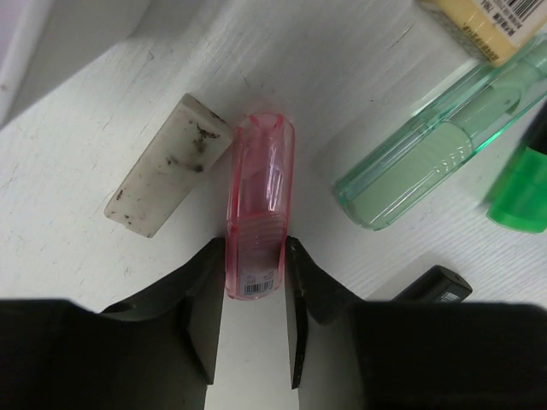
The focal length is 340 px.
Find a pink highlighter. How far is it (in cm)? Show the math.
Position in the image: (259, 201)
Opposite edges: (228, 204), (289, 209)
Apparent span = sqrt((289 - 228)^2 + (209 - 204)^2) = 61 px
Real span: about 2.4 cm
Depth = focal length * real span / apparent span = 340 * 2.4 / 61 = 13.4 cm
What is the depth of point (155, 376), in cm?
6.0
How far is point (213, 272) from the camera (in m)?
0.11
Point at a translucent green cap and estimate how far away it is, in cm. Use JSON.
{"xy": [519, 208], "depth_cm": 13.1}
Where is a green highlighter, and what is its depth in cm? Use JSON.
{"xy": [477, 108], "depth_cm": 11.0}
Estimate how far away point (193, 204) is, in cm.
13.6
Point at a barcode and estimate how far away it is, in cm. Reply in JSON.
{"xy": [259, 288], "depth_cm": 14.6}
